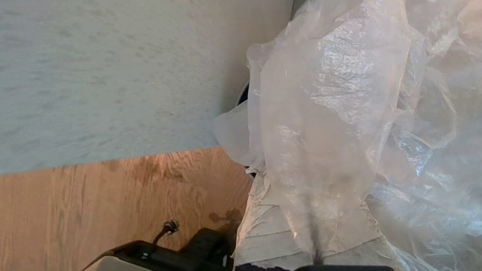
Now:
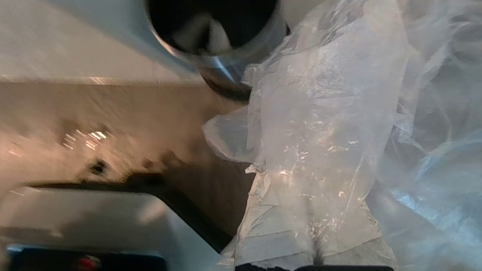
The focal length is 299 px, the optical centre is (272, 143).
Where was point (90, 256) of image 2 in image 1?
out of view
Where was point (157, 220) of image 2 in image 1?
out of view
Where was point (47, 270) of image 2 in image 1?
out of view
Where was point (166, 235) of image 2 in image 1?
out of view
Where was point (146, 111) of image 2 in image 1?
[220, 173]
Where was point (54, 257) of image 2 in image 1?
out of view
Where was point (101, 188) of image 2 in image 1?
out of view
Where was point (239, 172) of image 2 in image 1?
hidden
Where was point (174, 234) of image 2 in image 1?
out of view
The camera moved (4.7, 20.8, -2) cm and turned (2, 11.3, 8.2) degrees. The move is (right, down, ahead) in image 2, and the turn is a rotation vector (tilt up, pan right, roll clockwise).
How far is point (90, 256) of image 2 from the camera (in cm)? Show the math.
Same point in image 1: out of view, so can't triangulate
Estimated depth: about 49.5 cm
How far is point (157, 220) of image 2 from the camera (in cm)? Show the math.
Same point in image 1: out of view, so can't triangulate
Estimated depth: about 49.3 cm
